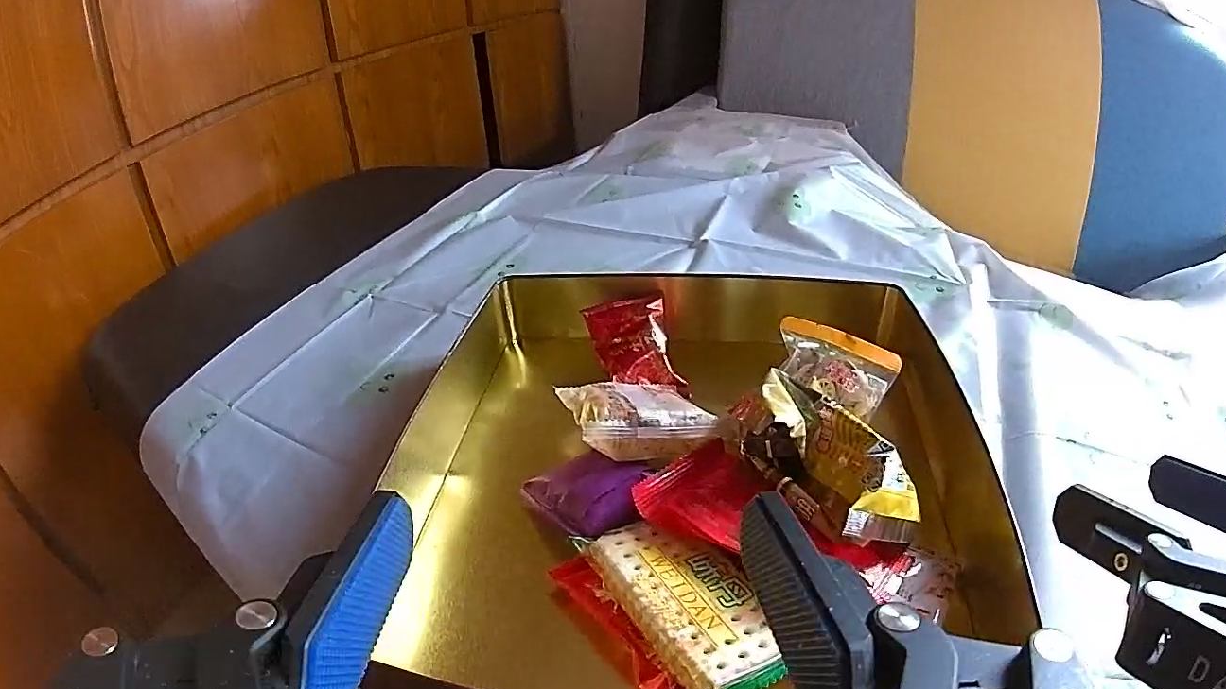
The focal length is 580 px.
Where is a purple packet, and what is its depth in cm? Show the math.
Location: (589, 486)
Edges: (544, 518), (649, 467)
Span in the image = √((649 − 544)² + (518 − 467)²) = 117 px
Physical span ≈ 5.6 cm
Distance from the camera = focal length × physical span ÷ span in the image = 580 × 5.6 ÷ 117 = 27.8 cm
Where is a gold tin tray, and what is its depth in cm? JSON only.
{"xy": [457, 505], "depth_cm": 29.7}
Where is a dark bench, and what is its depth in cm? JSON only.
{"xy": [258, 287], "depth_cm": 55.0}
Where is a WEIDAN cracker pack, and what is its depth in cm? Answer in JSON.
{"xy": [684, 618], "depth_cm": 19.2}
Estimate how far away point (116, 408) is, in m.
0.43
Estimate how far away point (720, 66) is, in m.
1.03
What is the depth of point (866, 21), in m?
0.84
